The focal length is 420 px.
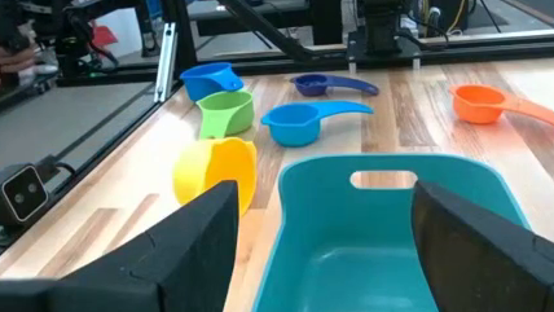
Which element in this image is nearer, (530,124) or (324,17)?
(530,124)

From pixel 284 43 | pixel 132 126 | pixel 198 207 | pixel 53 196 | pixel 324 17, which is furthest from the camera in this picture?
pixel 324 17

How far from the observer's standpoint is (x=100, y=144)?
57.3 cm

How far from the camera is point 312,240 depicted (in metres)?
0.325

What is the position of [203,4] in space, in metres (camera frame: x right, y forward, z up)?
(-0.217, 1.213, 0.450)

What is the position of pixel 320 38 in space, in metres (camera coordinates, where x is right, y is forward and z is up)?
(0.127, 1.199, 0.346)

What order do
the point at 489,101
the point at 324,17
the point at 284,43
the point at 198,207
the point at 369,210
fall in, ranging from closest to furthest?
the point at 198,207, the point at 369,210, the point at 489,101, the point at 284,43, the point at 324,17

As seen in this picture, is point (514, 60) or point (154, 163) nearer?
point (154, 163)

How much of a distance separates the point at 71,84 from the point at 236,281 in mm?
708

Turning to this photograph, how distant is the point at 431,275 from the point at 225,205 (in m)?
0.048

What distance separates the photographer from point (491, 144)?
1.472 ft

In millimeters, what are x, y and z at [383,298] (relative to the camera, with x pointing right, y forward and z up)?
(72, 283, -95)

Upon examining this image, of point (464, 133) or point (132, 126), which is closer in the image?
point (464, 133)

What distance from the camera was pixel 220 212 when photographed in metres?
0.086

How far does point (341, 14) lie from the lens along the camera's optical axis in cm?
114.4

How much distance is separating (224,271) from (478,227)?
5.2cm

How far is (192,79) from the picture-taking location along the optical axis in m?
0.633

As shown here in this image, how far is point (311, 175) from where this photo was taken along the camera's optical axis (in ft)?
1.016

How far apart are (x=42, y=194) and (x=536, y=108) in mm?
561

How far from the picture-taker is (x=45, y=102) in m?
3.197

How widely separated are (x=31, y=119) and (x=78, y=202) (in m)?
2.894

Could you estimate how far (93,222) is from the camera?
40.9 centimetres

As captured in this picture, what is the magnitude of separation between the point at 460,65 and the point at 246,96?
0.377m
